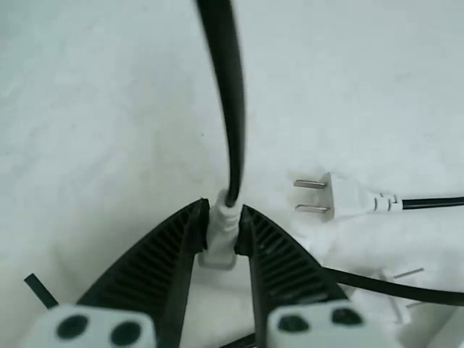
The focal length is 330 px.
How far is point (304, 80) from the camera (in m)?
0.185
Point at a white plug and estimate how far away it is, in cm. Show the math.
Location: (345, 199)
Edges: (345, 178), (350, 216)
Apparent size = √((350 - 345)² + (216 - 178)²) = 38 px
Physical size ≈ 1.9 cm
Depth = focal length · physical size / apparent size = 330 · 1.9 / 38 = 16.5 cm
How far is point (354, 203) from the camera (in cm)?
16.1
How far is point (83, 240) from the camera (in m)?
0.156
